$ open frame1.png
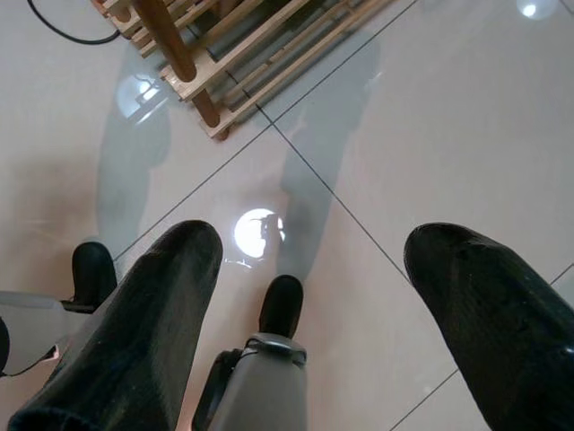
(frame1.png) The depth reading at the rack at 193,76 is 0.408 metres.
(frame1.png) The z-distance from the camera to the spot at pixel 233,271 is 0.687 metres.
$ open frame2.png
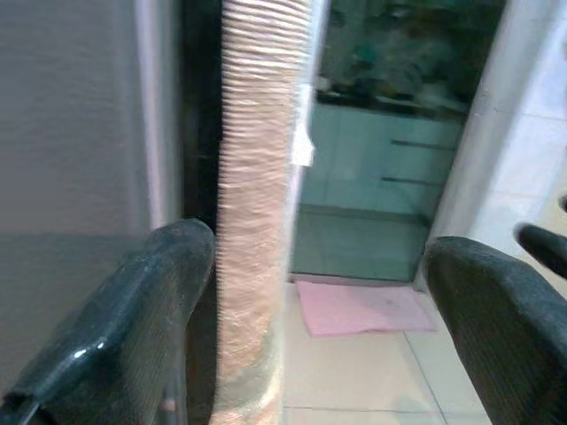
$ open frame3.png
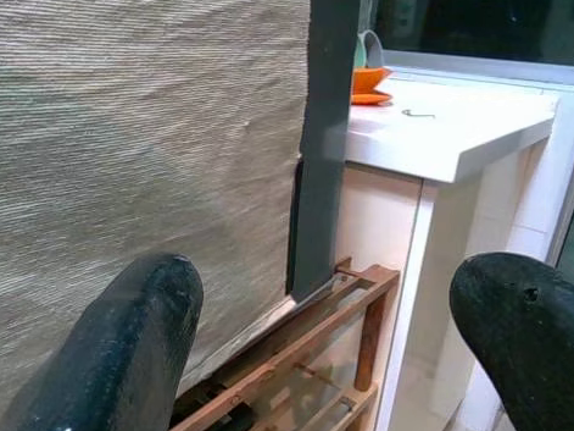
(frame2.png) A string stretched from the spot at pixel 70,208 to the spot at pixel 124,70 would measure 0.045 metres.
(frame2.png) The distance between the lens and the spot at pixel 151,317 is 0.066 metres.
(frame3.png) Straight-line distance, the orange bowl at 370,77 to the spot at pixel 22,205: 0.725 metres.
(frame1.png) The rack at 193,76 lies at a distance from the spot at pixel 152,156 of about 0.315 metres.
